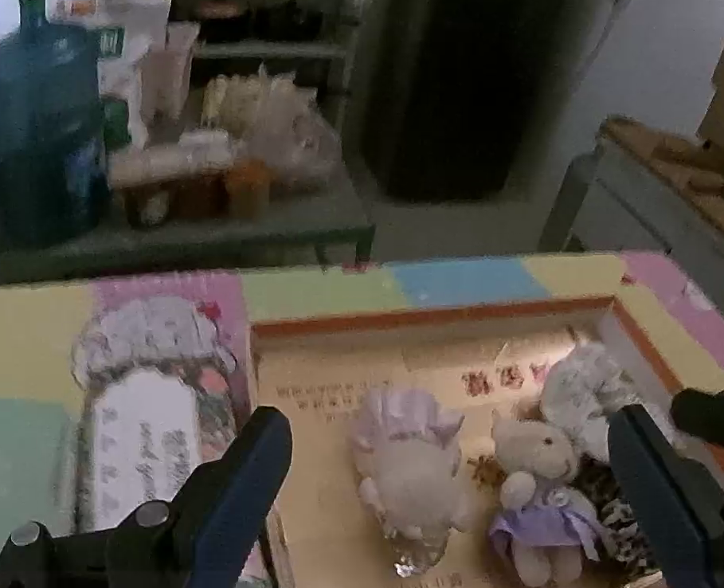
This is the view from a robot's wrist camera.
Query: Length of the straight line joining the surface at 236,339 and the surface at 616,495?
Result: 26.7 centimeters
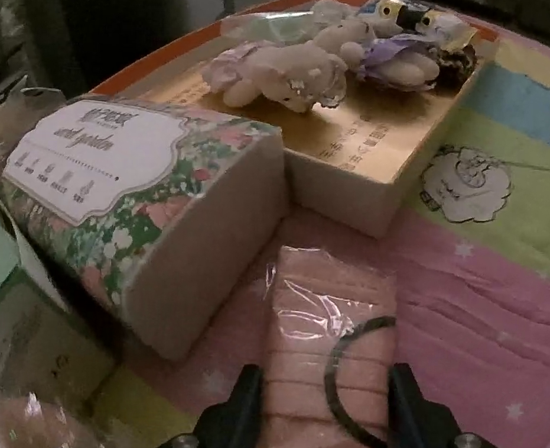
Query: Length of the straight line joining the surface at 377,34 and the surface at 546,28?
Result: 73.3 centimeters
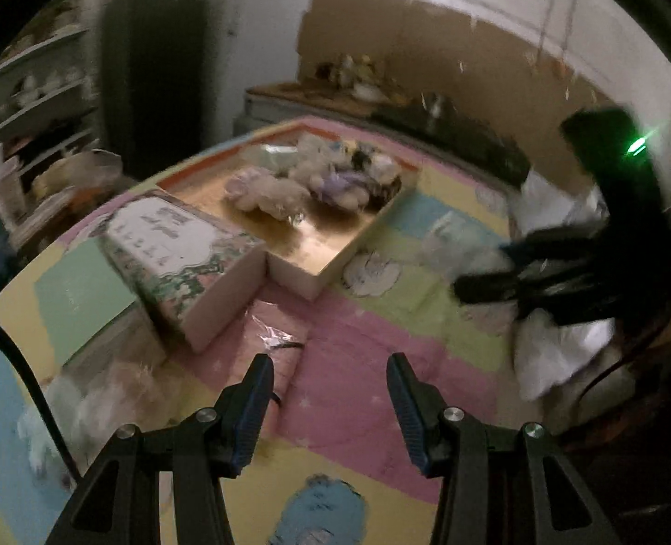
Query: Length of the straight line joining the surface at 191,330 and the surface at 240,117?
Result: 167.4 centimeters
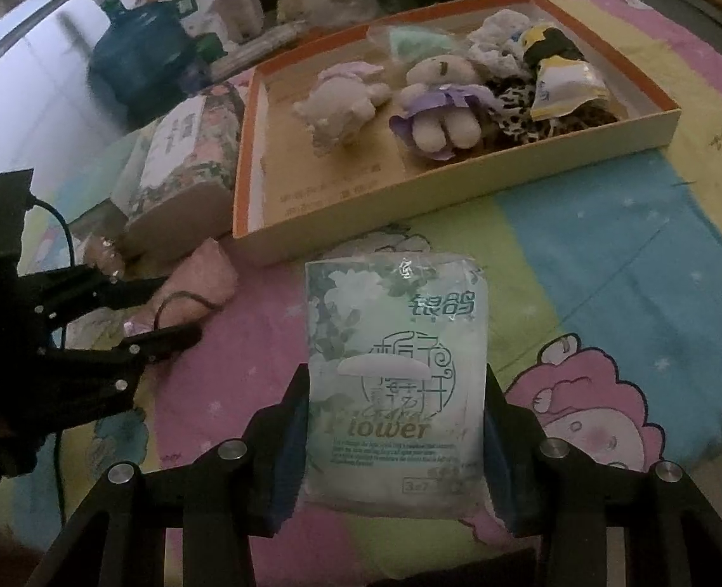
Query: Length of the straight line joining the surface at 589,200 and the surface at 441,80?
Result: 12.6 centimeters
